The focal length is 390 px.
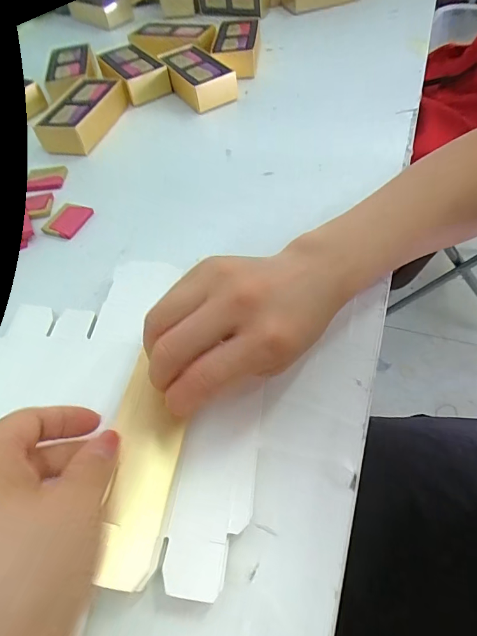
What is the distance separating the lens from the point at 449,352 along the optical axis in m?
1.04

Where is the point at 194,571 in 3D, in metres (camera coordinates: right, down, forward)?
(-0.021, 0.119, 0.185)

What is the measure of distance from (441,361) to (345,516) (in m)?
0.95

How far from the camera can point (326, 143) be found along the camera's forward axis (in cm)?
54.4

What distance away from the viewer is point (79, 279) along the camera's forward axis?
33.1cm

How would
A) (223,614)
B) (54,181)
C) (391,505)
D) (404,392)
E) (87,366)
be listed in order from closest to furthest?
(223,614)
(87,366)
(391,505)
(54,181)
(404,392)

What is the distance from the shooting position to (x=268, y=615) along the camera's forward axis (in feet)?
0.60

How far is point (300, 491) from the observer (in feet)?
0.70

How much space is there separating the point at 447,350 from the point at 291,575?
100.7 cm

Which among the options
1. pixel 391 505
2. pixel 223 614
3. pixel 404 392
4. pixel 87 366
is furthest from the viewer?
pixel 404 392

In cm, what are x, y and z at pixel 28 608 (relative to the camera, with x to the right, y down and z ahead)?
(-7.4, 10.3, 13.9)

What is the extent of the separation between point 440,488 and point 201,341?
0.938ft

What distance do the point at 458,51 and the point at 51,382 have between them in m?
1.00

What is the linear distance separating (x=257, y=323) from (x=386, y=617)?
0.27 meters

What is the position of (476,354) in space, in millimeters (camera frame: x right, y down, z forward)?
(625, 96, 1035)

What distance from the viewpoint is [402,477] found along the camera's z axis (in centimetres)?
35.7

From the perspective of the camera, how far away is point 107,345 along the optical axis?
270mm

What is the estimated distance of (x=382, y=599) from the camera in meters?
0.31

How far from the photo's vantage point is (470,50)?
0.82 m

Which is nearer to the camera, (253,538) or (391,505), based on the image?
(253,538)

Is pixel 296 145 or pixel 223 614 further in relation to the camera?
pixel 296 145

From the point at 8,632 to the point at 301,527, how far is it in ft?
0.43

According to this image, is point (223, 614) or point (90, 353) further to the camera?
point (90, 353)
